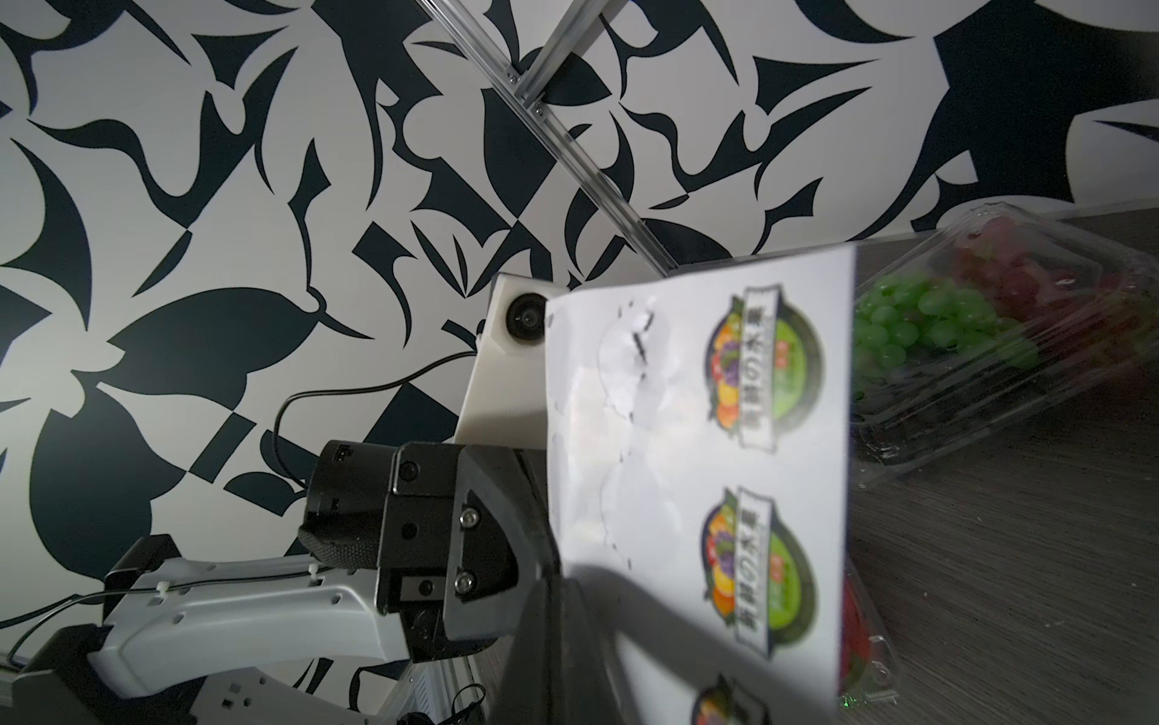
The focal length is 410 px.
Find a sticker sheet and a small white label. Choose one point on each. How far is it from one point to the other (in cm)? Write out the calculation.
Sticker sheet: at (698, 368), depth ≈ 6.2 cm
Small white label: at (762, 298), depth ≈ 5.3 cm
Difference across the image ≈ 1.0 cm
Depth difference = 6.2 - 5.3 = 0.9 cm
Distance = √(difference across the image² + depth difference²) = √(1.0² + 0.9²) = 1.3 cm
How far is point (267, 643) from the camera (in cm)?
25.0
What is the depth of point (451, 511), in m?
0.162
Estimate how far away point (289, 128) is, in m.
0.566
